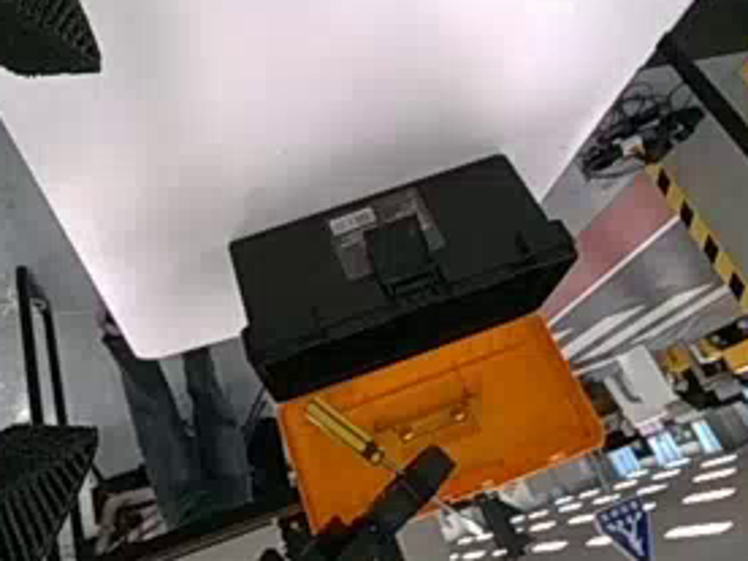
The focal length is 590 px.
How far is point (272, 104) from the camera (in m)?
0.482
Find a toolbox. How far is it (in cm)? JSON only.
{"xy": [486, 397], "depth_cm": 73.7}
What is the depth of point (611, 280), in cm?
458.0
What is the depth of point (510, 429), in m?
0.710
